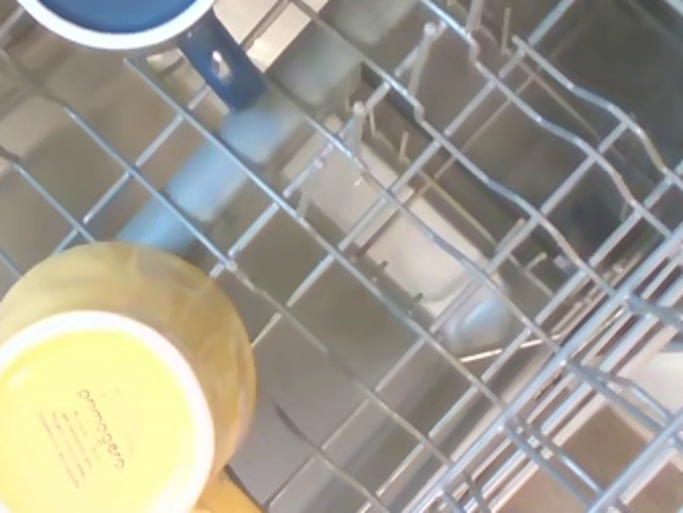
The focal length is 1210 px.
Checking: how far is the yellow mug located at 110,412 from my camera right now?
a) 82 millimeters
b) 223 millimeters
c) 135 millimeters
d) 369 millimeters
d) 369 millimeters
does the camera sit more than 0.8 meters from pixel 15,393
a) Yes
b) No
b) No
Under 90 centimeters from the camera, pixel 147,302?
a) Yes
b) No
a) Yes
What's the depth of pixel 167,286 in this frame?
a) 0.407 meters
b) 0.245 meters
a) 0.407 meters
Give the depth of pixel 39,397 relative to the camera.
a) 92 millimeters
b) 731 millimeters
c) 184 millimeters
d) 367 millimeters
d) 367 millimeters
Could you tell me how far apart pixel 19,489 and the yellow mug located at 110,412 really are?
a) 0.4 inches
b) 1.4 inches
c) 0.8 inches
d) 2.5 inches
b) 1.4 inches
